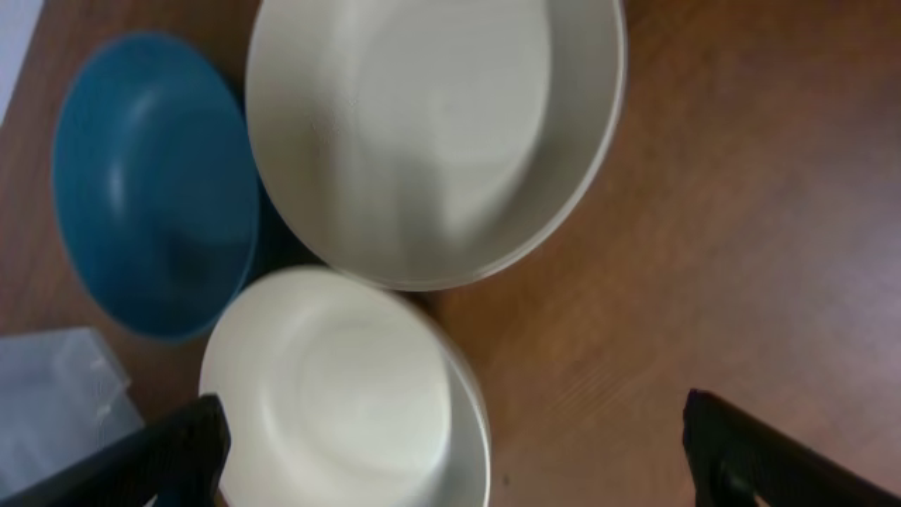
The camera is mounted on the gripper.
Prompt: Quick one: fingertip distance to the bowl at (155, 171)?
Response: The gap between the jaw tips and the bowl at (155, 171) is about 36.0 cm.

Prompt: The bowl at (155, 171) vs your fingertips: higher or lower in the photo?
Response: The bowl at (155, 171) is higher in the photo.

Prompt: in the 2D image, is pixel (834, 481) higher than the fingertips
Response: No.

